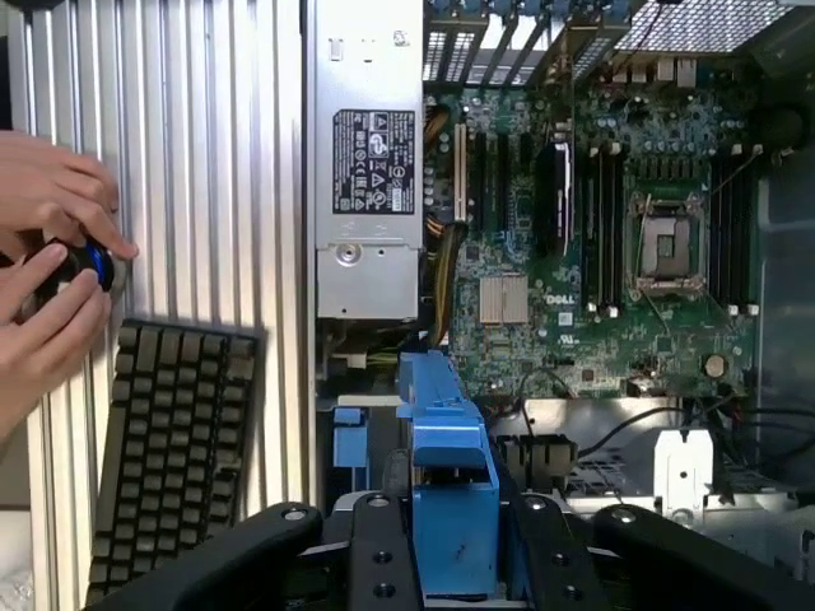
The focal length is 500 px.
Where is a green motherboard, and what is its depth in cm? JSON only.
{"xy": [527, 321], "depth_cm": 46.0}
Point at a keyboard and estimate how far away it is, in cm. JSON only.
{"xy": [182, 382], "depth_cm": 45.0}
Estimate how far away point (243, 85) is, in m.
0.466
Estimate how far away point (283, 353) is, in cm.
48.2
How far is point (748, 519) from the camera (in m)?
0.401
